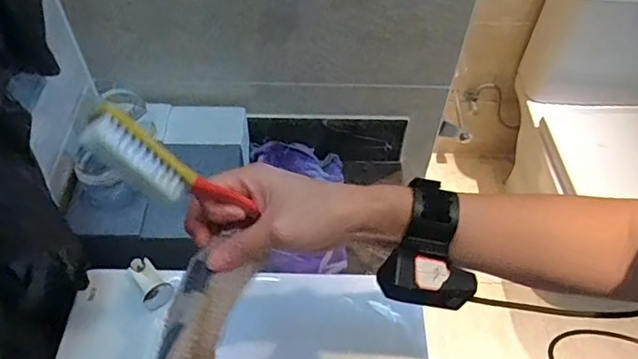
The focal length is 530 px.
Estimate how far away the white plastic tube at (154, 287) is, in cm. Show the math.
Opposite edges: (130, 261), (168, 302)
Actual size across the line of sight ~ 6.9 cm
Apparent size = sqrt((168 - 130)**2 + (302 - 261)**2) = 56 px
Depth = focal length * actual size / apparent size = 530 * 6.9 / 56 = 65.3 cm
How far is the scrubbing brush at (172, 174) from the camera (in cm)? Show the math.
Opposite edges: (98, 105), (256, 216)
Actual size across the line of sight ~ 12.6 cm
Apparent size = sqrt((256 - 98)**2 + (216 - 105)**2) = 193 px
Depth = focal length * actual size / apparent size = 530 * 12.6 / 193 = 34.6 cm
